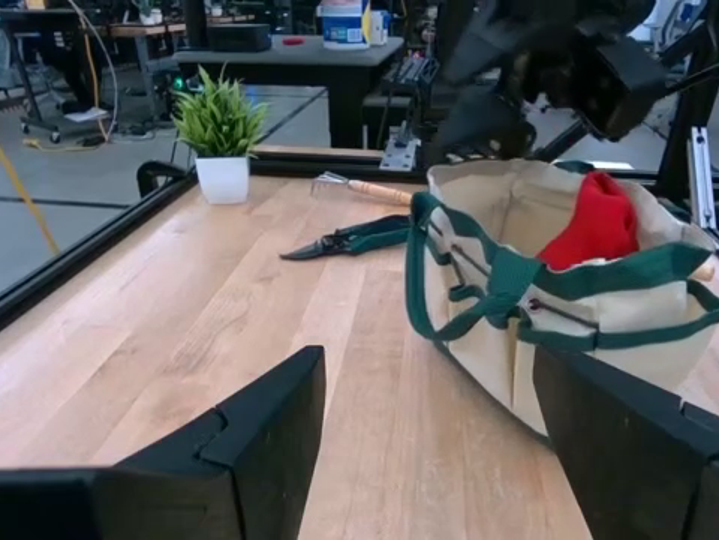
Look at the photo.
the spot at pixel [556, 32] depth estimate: 284 millimetres
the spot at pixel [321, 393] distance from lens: 100 millimetres
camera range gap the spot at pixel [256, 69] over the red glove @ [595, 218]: 770 millimetres
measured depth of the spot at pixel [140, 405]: 350 millimetres
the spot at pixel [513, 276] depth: 245 millimetres
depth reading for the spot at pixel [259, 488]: 67 millimetres
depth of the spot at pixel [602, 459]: 77 millimetres
